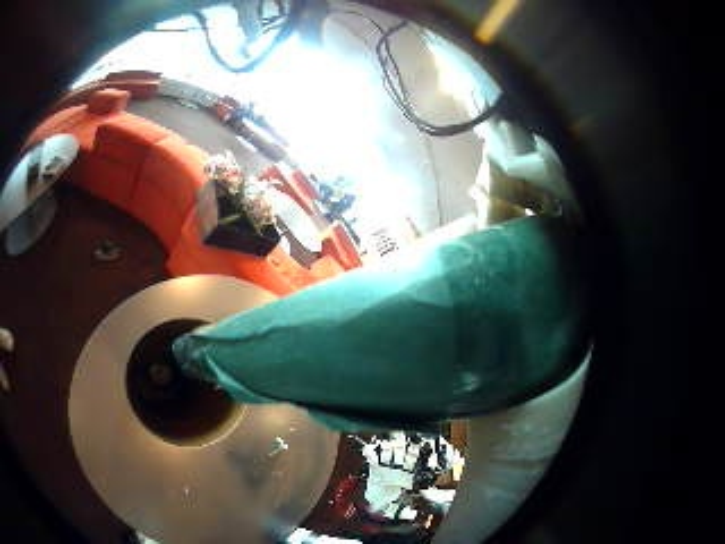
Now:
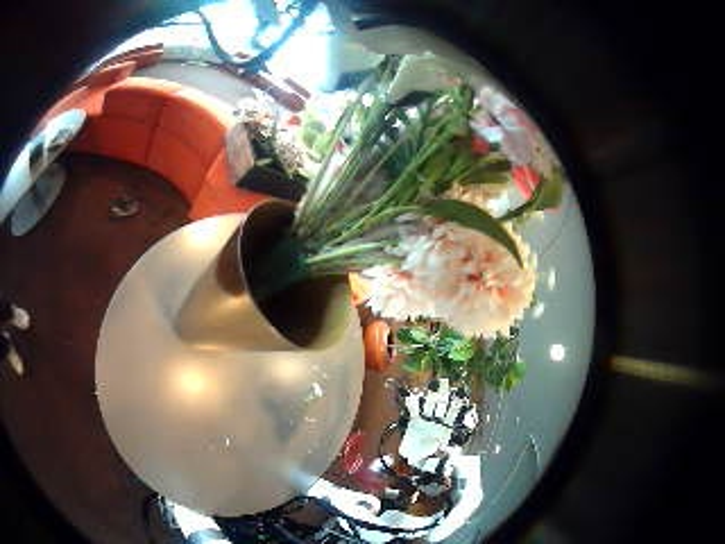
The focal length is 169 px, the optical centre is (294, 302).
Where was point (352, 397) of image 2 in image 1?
[327, 449]
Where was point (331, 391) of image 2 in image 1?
[299, 444]
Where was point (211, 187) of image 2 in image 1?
[186, 239]
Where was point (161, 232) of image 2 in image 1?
[140, 281]
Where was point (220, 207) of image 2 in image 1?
[192, 261]
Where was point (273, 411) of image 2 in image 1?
[239, 464]
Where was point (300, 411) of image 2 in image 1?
[264, 465]
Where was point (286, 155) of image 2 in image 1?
[254, 210]
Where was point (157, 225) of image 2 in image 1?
[136, 273]
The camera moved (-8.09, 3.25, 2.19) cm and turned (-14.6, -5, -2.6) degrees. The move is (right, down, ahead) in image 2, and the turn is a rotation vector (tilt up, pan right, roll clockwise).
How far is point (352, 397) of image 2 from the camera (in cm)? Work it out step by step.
In image 1: (327, 449)
Lens distortion: too large to triangulate
Depth ≈ 63.6 cm
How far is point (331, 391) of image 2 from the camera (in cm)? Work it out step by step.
In image 1: (299, 444)
Lens distortion: too large to triangulate
Depth ≈ 54.4 cm
